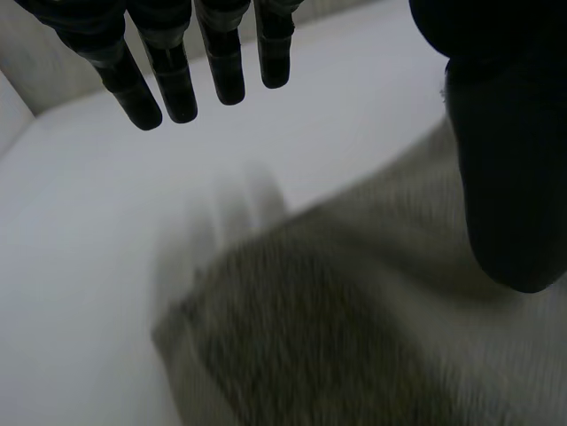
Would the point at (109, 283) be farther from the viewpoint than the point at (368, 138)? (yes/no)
no
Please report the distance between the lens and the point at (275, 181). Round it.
0.28 metres
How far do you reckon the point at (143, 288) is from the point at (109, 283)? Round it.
0.03 metres
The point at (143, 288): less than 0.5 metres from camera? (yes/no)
yes
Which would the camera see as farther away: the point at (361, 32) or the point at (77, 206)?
the point at (361, 32)
